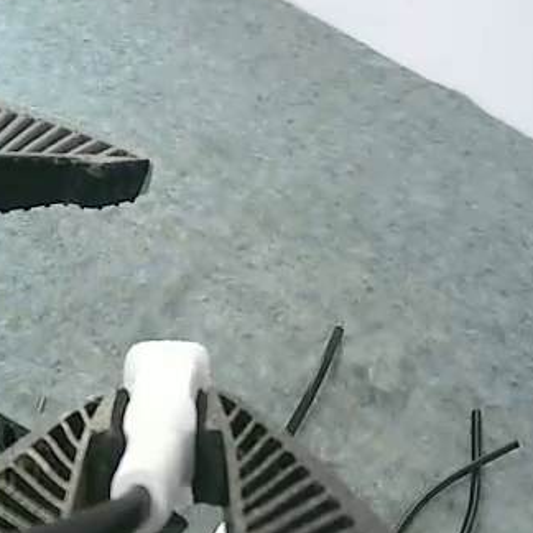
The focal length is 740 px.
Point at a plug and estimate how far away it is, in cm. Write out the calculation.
Position in the image: (162, 390)
Edges: (124, 435), (195, 442)
Apparent size = √((195 − 124)² + (442 − 435)²) = 71 px
Physical size ≈ 1.1 cm
Depth = focal length × physical size / apparent size = 740 × 1.1 / 71 = 11.5 cm
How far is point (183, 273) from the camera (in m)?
0.451
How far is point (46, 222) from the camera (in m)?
0.478
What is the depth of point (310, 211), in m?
0.490
